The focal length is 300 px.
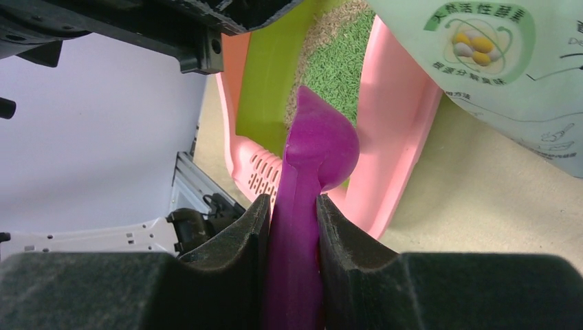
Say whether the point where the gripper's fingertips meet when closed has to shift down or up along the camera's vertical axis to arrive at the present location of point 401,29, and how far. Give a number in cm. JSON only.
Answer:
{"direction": "up", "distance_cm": 8.1}

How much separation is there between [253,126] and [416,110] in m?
0.271

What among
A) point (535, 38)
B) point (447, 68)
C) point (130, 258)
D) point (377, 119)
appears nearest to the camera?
point (130, 258)

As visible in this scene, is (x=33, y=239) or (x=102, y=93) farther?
(x=102, y=93)

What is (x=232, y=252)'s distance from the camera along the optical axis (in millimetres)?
78

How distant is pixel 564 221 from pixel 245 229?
296 mm

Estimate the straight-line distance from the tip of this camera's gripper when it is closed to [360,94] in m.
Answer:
0.122

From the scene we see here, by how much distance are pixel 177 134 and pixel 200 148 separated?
8.9 cm

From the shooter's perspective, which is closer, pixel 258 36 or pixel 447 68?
pixel 447 68

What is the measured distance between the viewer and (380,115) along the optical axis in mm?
236

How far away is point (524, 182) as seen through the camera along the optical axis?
27.5cm

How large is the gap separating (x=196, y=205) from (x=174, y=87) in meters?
0.277

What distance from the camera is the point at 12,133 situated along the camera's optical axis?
0.528 meters

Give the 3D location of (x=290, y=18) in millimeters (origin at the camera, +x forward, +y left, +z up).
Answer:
(439, 10, 223)

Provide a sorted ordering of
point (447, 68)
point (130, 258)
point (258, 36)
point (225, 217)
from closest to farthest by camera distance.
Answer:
point (130, 258), point (447, 68), point (258, 36), point (225, 217)

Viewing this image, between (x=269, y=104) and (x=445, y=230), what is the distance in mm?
307

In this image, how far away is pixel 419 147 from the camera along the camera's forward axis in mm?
260

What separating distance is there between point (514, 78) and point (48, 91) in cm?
69.0

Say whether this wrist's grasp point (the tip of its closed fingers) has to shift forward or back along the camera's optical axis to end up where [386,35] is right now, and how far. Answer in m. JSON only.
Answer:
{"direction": "forward", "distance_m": 0.060}

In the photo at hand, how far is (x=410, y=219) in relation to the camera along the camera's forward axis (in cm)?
35.2

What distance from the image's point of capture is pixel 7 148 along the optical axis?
1.747 feet

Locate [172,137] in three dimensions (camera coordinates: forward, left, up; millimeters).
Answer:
(732, 306, 81)

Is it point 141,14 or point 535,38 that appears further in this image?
point 535,38

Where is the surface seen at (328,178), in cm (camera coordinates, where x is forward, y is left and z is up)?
(17.4, -1.8, -0.5)

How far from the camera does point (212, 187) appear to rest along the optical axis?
0.651 meters

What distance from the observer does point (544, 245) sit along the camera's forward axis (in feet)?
0.872

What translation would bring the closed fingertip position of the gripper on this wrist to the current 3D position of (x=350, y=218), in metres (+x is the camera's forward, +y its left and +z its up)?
(0.139, -0.053, -0.032)
